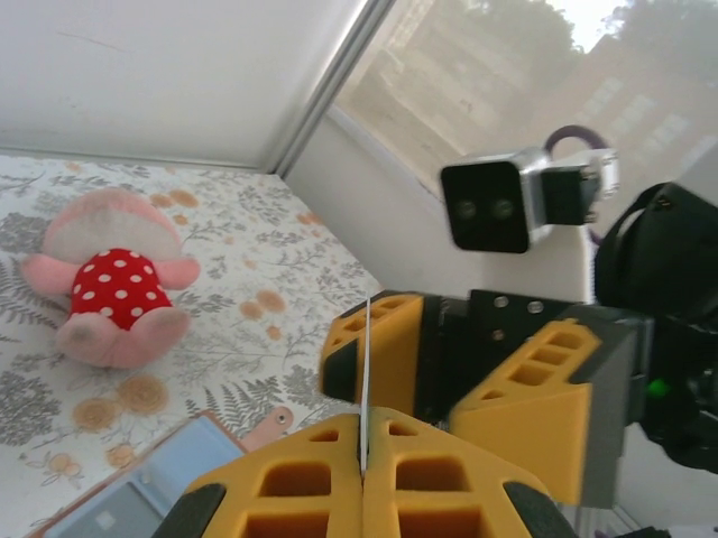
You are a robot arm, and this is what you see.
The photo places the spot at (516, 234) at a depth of 186 mm.
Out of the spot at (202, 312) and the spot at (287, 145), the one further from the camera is the spot at (287, 145).
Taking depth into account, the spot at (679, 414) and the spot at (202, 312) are 423 mm apart.
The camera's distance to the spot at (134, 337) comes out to 347 mm.
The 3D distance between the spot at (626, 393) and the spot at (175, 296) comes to 438 mm.
